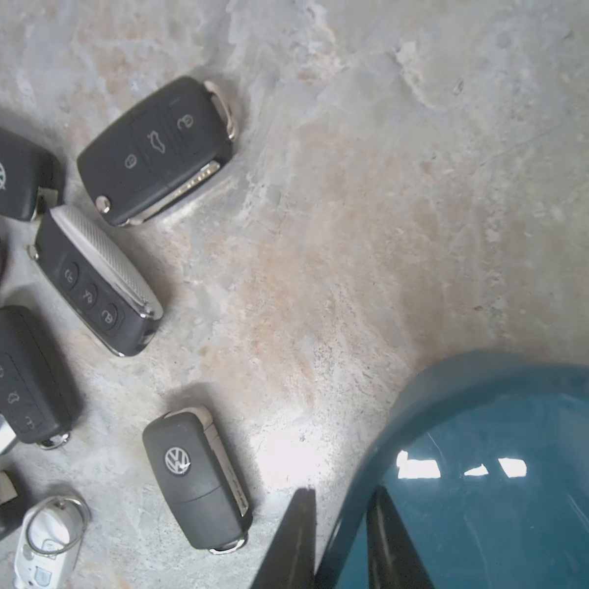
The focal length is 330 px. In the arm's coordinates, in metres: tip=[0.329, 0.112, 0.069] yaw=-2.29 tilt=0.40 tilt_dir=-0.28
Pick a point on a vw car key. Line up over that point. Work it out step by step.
Vw car key: at (17, 359)
Where the gripper would land: (341, 500)
Gap right in the picture ~ -0.166 m
Gap up in the picture ~ 0.021 m
Picture right, in the arm's axes = (cos(yaw), sin(yaw)) = (cos(-2.29), sin(-2.29)) = (-0.659, -0.752)
Picture up, in the arm's axes = (-sin(yaw), cos(yaw)) = (0.752, -0.659)
Move = gap right * picture right + gap up * picture up = -0.166 * (-0.659, -0.752) + 0.021 * (0.752, -0.659) = (0.125, 0.111) m
New position = tip + move = (0.329, 0.112) + (0.125, 0.111) = (0.454, 0.223) m
Length of the move = sqrt(0.125**2 + 0.111**2) = 0.167 m
Lined up already (within 0.02 m)? 0.167 >= 0.02, so no
